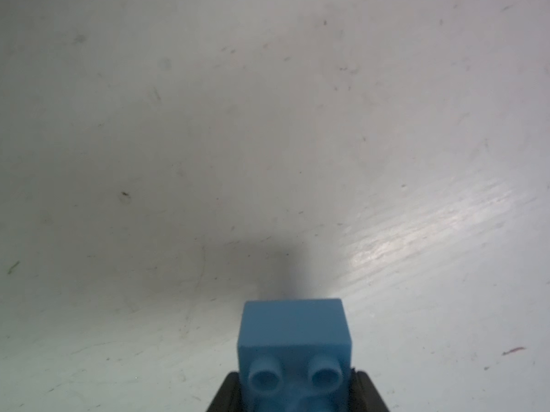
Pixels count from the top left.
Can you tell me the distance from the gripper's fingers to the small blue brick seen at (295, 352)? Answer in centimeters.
1.8 centimeters
